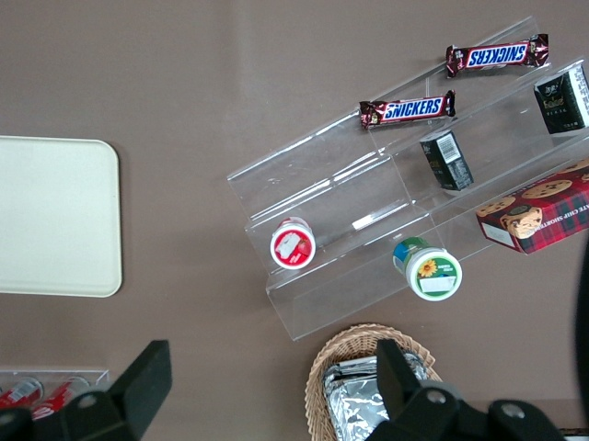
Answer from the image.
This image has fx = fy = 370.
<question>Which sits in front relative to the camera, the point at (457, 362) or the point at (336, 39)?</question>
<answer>Closer: the point at (336, 39)</answer>
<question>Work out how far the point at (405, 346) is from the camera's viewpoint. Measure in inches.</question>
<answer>The depth is 22.7 in.</answer>
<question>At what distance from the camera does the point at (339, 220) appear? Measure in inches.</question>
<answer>22.8 in or so.</answer>
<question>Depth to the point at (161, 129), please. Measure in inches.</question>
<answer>About 22.1 in from the camera.</answer>
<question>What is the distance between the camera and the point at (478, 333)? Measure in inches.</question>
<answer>24.0 in or so.</answer>
